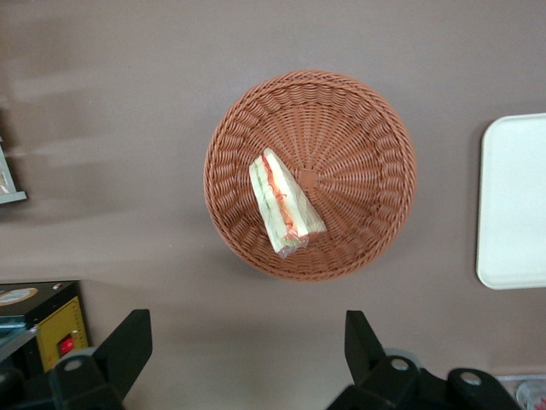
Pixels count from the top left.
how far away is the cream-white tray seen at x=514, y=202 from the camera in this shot roughly 19.8 in
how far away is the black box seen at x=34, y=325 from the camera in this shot roughly 18.2 in
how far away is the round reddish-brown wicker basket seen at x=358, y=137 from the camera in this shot roughly 18.9 in
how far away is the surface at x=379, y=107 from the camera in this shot roughly 16.8 in
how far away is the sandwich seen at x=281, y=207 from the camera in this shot roughly 16.5 in
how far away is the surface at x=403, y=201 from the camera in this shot roughly 17.9 in
